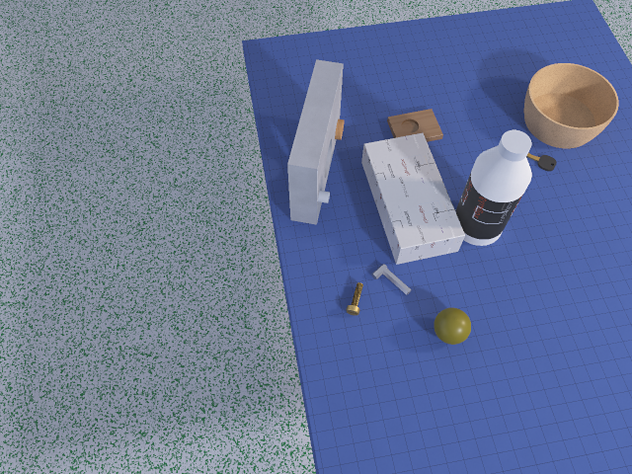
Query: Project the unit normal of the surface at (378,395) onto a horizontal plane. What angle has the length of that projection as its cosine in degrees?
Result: 90
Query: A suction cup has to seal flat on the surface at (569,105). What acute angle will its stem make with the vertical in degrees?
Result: 0
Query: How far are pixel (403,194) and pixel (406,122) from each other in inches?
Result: 5.7
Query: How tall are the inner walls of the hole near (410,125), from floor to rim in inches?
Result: 0.2
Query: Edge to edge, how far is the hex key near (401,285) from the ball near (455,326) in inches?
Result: 1.7
